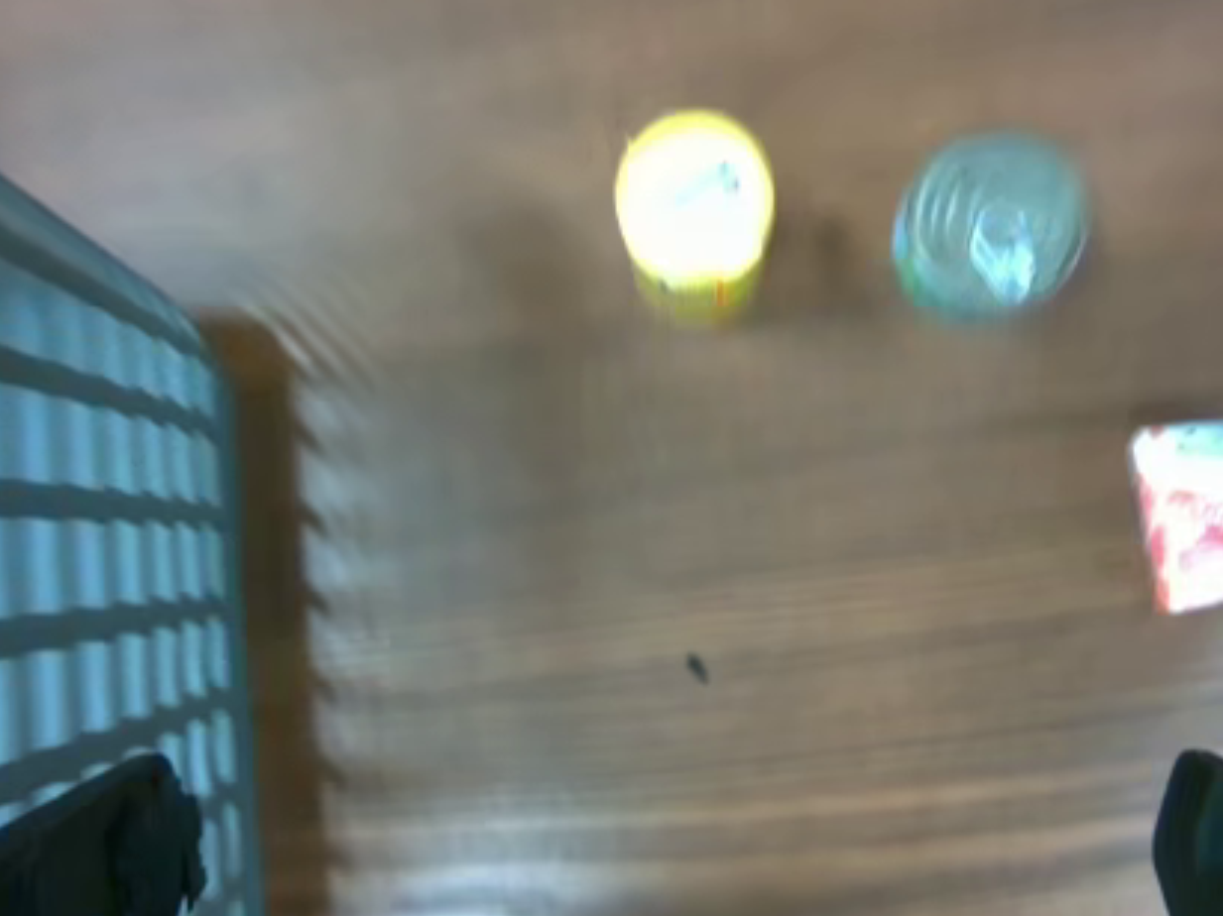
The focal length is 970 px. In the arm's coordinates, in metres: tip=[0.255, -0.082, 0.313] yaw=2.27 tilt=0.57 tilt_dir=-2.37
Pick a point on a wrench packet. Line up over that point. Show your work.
Wrench packet: pixel (1221, 551)
Spot straight below the gripper: (707, 622)
Error right in the picture ≈ 0.207 m
Error up in the picture ≈ 0.031 m
Picture right, in the arm's axes = (cos(yaw), sin(yaw)) = (cos(2.27), sin(2.27)) = (-0.644, 0.765)
Picture up, in the arm's axes = (-sin(yaw), cos(yaw)) = (-0.765, -0.644)
Move = error right * picture right + error up * picture up = 0.207 * (-0.644, 0.765) + 0.031 * (-0.765, -0.644) = (-0.157, 0.138) m
Target = tip + move = (0.255, -0.082) + (-0.157, 0.138) = (0.098, 0.056) m
Length of the move = sqrt((-0.157)^2 + 0.138^2) = 0.209 m
Lined up before moving (within 0.02 m)? 0.209 >= 0.02, so no
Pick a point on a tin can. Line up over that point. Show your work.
Tin can: pixel (691, 176)
Spot straight below the gripper: (707, 622)
Error right in the picture ≈ -0.005 m
Error up in the picture ≈ 0.162 m
Picture right, in the arm's axes = (cos(yaw), sin(yaw)) = (cos(2.27), sin(2.27)) = (-0.644, 0.765)
Picture up, in the arm's axes = (-sin(yaw), cos(yaw)) = (-0.765, -0.644)
Move = error right * picture right + error up * picture up = -0.005 * (-0.644, 0.765) + 0.162 * (-0.765, -0.644) = (-0.121, -0.108) m
Target = tip + move = (0.255, -0.082) + (-0.121, -0.108) = (0.134, -0.190) m
Length of the move = sqrt((-0.121)^2 + (-0.108)^2) = 0.162 m
Lined up before moving (within 0.02 m)? 0.162 >= 0.02, so no
